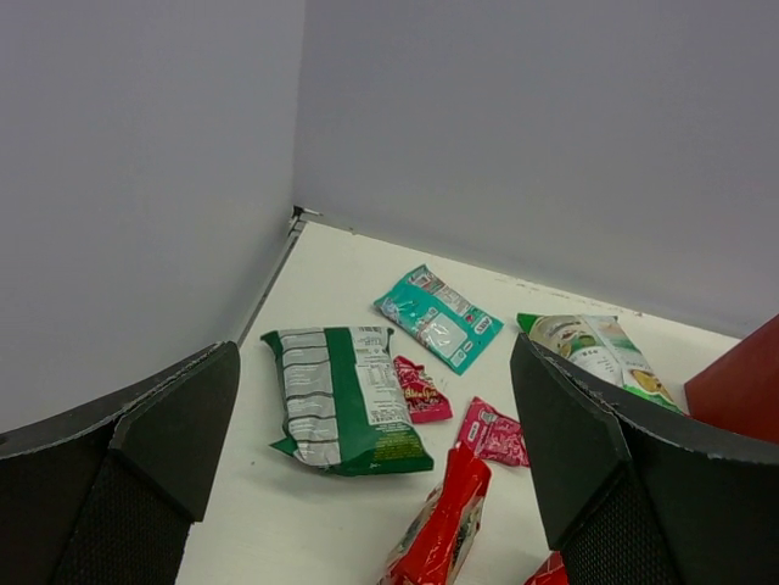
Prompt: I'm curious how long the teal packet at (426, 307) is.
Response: 178 millimeters

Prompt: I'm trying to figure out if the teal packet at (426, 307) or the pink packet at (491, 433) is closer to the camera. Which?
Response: The pink packet

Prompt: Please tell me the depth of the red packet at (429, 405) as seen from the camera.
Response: 662 millimeters

